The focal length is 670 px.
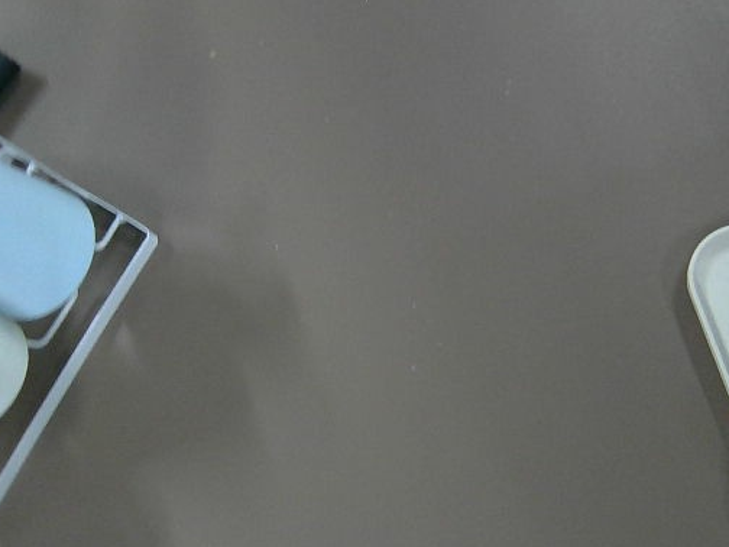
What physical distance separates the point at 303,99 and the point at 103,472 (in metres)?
0.282

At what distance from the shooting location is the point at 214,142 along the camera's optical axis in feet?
1.573

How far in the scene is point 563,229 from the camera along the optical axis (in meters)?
0.432

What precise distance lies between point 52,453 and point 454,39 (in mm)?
387

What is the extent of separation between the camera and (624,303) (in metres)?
0.415

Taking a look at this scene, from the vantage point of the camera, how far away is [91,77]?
0.505 m

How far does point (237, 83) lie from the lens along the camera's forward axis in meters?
0.488

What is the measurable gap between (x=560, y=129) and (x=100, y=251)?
1.058 ft

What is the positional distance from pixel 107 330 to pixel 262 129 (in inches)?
6.78

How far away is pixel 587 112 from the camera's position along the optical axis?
449mm

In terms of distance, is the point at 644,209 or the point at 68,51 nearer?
the point at 644,209

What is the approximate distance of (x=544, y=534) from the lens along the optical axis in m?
0.388

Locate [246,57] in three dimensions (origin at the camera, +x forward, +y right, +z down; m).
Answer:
(0.492, -0.084, -0.154)

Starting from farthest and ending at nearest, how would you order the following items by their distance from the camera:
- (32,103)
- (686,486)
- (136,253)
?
(32,103) → (136,253) → (686,486)

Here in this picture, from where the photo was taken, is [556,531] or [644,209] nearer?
[556,531]

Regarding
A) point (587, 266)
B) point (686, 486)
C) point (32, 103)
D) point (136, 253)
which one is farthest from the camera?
point (32, 103)

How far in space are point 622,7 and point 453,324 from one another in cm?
25.0

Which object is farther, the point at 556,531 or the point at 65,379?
the point at 65,379

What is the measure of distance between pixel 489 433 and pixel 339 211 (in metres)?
0.175

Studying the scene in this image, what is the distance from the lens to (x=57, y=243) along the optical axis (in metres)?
0.362

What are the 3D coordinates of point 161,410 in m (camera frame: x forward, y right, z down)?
(0.437, -0.131, 0.088)

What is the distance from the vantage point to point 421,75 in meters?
0.471

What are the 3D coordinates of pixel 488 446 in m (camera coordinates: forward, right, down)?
(0.405, 0.076, 0.106)
